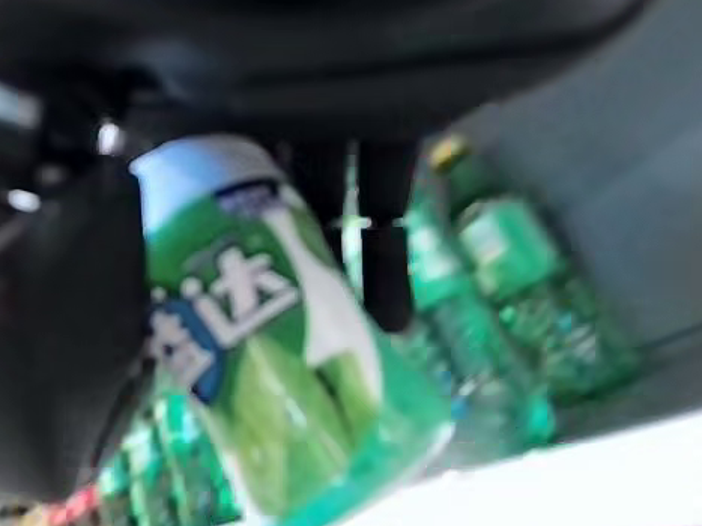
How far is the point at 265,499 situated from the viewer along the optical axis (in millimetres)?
84

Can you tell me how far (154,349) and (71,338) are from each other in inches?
0.84

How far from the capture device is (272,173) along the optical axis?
0.093 m

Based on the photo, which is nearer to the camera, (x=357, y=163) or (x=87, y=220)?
(x=87, y=220)

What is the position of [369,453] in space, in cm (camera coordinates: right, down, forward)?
(0.3, 3.4, 8.5)

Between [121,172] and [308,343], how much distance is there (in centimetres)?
4.4

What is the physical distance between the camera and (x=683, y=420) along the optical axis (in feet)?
0.605

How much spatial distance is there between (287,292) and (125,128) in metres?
0.041

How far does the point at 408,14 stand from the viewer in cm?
5.1

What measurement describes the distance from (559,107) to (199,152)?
15.16 inches

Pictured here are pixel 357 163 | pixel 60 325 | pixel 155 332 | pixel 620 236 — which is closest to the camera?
pixel 60 325

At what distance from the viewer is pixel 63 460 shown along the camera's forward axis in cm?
6.5

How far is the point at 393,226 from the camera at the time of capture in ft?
0.415

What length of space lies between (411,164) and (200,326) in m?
0.063

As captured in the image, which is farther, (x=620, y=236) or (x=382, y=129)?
(x=620, y=236)

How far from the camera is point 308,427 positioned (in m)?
0.083

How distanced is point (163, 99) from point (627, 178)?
15.95 inches

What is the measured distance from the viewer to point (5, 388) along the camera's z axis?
5.5cm

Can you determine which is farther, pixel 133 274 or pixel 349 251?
pixel 349 251

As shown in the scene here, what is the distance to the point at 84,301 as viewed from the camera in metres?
0.061

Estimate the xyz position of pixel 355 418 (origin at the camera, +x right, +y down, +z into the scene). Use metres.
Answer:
(0.001, 0.028, 0.085)

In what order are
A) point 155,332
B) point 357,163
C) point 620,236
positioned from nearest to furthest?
1. point 155,332
2. point 357,163
3. point 620,236

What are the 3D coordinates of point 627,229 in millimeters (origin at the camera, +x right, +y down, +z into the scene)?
(219, -28, 388)
